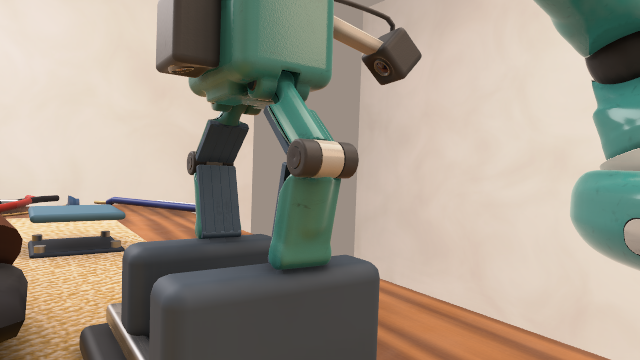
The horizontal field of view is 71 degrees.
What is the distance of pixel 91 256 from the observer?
51.8 centimetres

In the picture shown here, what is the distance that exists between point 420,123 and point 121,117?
5.868 ft

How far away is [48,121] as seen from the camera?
2.210m

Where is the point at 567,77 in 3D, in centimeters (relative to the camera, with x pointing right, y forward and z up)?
(117.7, 212.0, 48.7)

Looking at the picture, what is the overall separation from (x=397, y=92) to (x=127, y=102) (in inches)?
67.55

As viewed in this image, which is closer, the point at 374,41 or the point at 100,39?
the point at 374,41

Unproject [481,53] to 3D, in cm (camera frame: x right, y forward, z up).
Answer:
(91.1, 251.5, 71.3)

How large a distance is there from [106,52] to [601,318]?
8.938ft

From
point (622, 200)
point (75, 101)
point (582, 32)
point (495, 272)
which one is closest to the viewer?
point (622, 200)

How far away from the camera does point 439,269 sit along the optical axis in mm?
2755

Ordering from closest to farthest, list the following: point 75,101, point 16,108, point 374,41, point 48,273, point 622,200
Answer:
point 374,41
point 48,273
point 622,200
point 16,108
point 75,101

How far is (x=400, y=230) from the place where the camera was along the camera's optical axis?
3037 mm

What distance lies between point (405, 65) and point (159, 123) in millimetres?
2447

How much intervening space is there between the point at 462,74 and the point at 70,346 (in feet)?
8.687

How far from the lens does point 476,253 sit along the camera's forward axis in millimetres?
2534

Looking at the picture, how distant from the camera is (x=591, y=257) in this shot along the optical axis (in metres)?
2.027

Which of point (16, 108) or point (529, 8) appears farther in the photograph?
point (529, 8)

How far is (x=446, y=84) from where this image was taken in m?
2.719

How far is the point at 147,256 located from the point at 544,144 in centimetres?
233.0

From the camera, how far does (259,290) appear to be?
0.170 m

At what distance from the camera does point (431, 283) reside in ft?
9.211

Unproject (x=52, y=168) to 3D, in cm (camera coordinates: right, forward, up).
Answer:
(-133.7, 223.0, 5.7)

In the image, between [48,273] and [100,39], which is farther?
[100,39]
